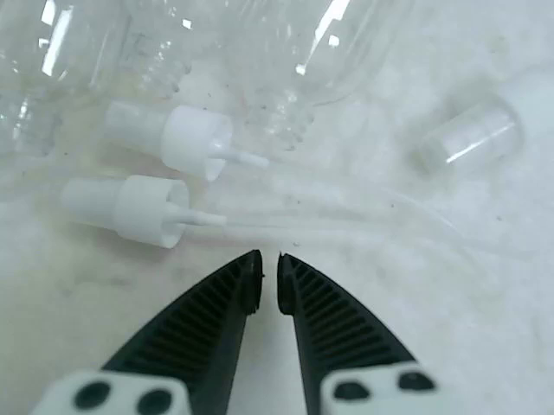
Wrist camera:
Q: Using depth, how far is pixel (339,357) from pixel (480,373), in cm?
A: 7.5 centimeters.
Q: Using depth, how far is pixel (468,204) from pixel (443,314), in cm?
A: 4.0 centimeters.
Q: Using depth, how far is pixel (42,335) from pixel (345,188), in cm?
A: 12.1 centimeters.
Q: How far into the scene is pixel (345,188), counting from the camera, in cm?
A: 14.2 centimeters.
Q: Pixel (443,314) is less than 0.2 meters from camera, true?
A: Yep.
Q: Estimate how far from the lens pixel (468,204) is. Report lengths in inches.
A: 5.5 inches.
